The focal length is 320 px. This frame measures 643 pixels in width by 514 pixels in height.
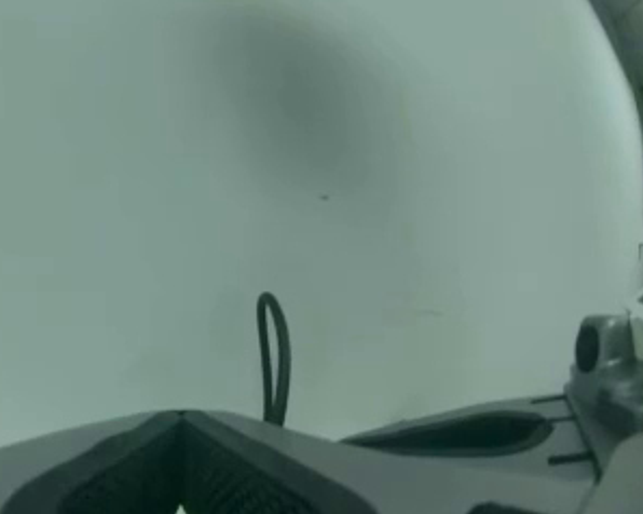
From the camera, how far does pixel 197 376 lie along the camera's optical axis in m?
0.19

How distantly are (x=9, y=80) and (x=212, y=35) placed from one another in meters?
0.13

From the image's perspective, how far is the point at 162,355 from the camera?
0.587ft

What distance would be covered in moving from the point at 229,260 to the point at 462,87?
0.30 meters

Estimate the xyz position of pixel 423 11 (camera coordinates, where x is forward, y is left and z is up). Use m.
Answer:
(0.305, -0.122, 0.238)

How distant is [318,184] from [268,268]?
6.8 cm

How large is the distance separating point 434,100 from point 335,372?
0.830 ft

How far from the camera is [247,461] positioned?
7.0cm

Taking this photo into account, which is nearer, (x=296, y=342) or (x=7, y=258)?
(x=7, y=258)

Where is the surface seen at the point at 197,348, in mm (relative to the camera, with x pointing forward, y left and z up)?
(191, 74, -59)

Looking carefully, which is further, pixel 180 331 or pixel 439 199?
pixel 439 199

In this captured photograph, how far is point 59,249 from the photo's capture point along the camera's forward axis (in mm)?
138

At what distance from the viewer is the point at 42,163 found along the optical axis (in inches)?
5.05

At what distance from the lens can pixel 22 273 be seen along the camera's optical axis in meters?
0.13

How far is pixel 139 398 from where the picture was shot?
6.77 inches

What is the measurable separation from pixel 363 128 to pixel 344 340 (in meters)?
0.16

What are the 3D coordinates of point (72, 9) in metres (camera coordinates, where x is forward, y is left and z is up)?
(0.128, 0.133, 0.157)

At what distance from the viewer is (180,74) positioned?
0.563 ft

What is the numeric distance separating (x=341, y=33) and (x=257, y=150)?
0.13 metres

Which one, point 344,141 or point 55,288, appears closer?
point 55,288

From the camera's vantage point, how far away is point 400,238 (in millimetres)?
280

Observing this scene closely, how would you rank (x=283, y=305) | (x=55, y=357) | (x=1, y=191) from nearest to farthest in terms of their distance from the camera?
(x=1, y=191) < (x=55, y=357) < (x=283, y=305)

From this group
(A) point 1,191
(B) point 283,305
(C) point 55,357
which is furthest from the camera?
(B) point 283,305
